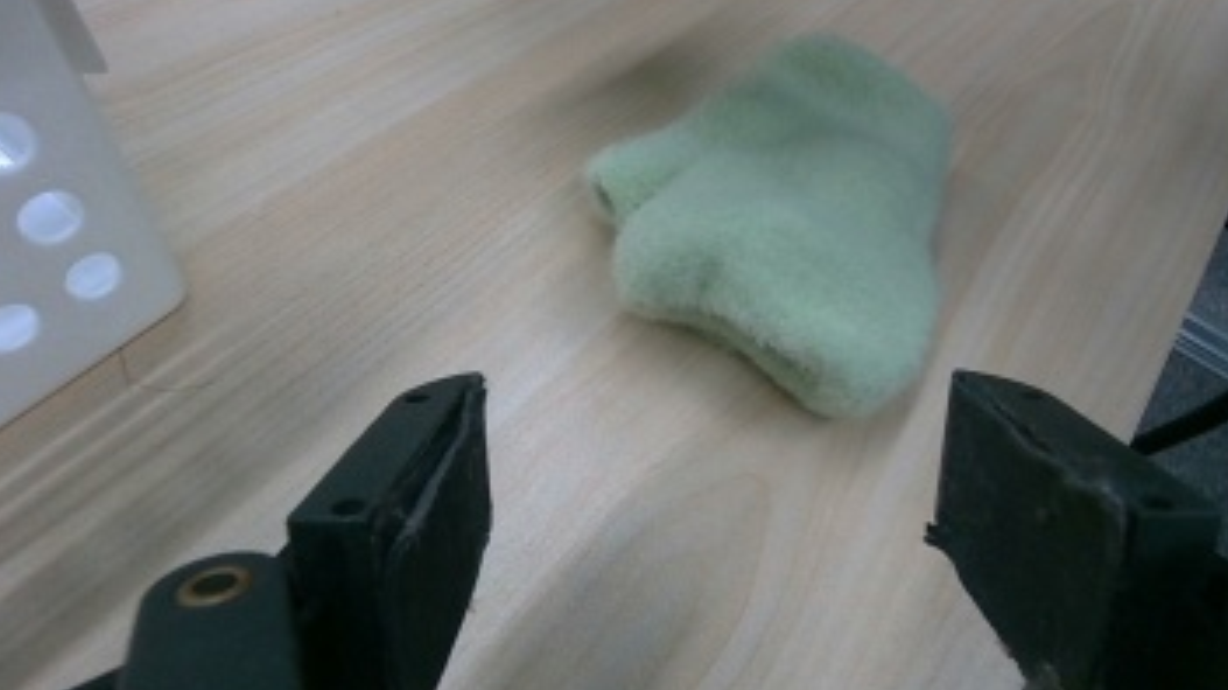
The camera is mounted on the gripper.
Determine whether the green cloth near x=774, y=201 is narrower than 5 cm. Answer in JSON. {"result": false}
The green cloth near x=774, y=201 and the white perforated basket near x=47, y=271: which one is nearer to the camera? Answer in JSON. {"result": "white perforated basket"}
